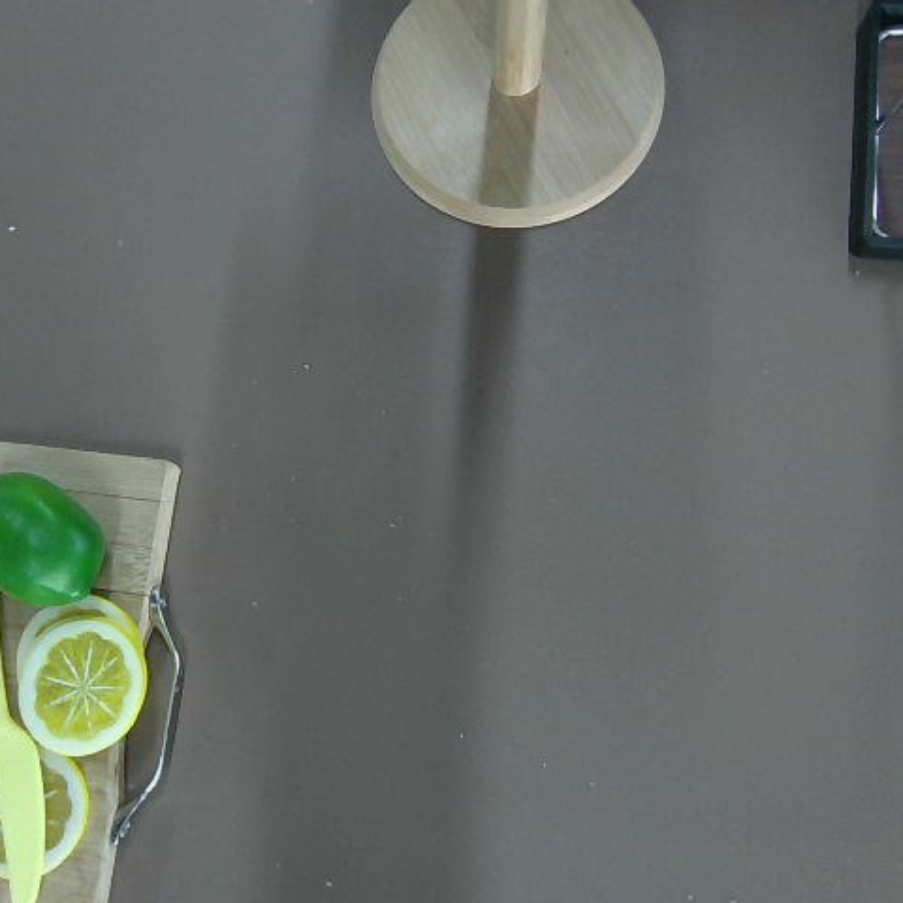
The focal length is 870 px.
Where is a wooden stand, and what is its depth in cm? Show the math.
Location: (518, 108)
Endpoints: (373, 113), (661, 113)
Apparent size = 661 - 373 = 288 px
Physical size ≈ 14.7 cm
Distance from the camera = focal length · physical size / apparent size = 870 · 14.7 / 288 = 44.4 cm
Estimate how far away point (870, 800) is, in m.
0.381
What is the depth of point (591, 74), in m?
0.445
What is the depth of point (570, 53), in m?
0.448
